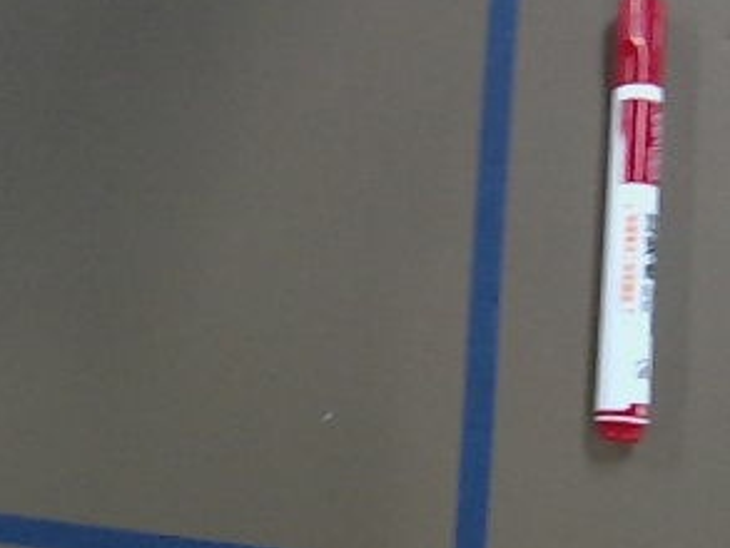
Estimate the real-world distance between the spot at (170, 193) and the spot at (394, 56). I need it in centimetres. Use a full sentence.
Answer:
The actual distance between the spot at (170, 193) and the spot at (394, 56) is close to 8.8cm.
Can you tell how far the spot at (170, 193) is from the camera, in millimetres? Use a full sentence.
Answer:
The depth of the spot at (170, 193) is 391mm.
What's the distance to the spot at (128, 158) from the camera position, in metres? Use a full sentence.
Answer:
Looking through the camera, the spot at (128, 158) is about 0.395m away.
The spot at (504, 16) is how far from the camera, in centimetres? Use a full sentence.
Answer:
The camera is separated from the spot at (504, 16) by 38.8cm.
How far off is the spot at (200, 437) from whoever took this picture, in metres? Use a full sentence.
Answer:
Measured from the camera, the spot at (200, 437) is 0.371m away.
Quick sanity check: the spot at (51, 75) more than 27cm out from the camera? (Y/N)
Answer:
Y.
